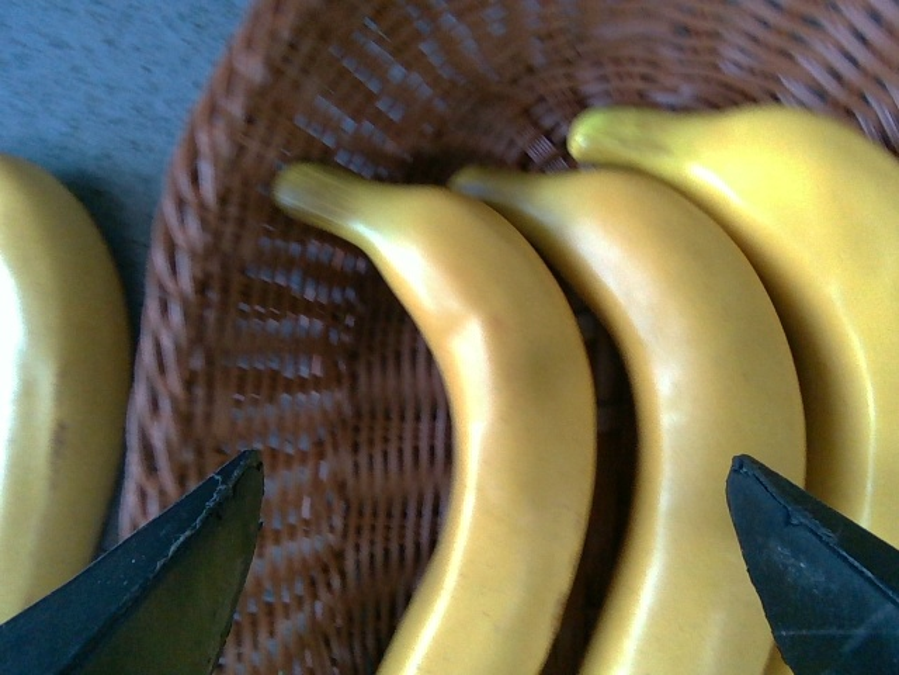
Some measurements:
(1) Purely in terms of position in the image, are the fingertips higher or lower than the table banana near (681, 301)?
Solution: In the image, the fingertips appear lower than the table banana near (681, 301).
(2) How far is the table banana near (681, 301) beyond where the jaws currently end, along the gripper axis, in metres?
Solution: 0.041 metres.
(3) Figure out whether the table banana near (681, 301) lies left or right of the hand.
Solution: From what I can see, right.
